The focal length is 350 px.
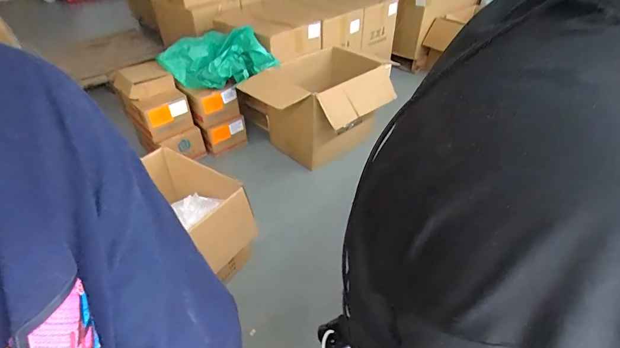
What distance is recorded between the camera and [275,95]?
143.4 cm

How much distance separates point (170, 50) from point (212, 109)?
1.050ft

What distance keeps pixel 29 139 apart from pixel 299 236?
5.224 feet

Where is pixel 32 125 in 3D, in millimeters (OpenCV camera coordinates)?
(-138, -24, 173)

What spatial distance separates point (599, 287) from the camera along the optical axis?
15.3 centimetres

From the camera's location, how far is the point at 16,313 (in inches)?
6.56

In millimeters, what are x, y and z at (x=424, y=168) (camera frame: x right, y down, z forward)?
(114, -5, 345)

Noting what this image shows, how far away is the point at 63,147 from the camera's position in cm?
18.2

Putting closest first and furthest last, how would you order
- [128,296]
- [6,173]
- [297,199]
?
[6,173] → [128,296] → [297,199]

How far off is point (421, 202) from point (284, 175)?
1.432 meters

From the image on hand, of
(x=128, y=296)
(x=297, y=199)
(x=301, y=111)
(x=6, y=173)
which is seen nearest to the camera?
(x=6, y=173)

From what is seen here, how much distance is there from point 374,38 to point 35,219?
1.774m

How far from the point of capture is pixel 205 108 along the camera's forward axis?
5.098 ft

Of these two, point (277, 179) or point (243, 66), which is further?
point (277, 179)

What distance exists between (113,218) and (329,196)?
4.883ft

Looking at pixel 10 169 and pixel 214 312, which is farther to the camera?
pixel 214 312

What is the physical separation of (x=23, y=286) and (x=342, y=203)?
1.497m

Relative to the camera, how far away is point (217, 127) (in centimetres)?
158.7

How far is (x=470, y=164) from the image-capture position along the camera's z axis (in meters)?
0.316

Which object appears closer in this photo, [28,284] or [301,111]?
[28,284]

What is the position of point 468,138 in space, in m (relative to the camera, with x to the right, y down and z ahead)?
(0.135, -0.030, 0.294)

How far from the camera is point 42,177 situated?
17.2cm

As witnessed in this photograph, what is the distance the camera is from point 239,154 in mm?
1790
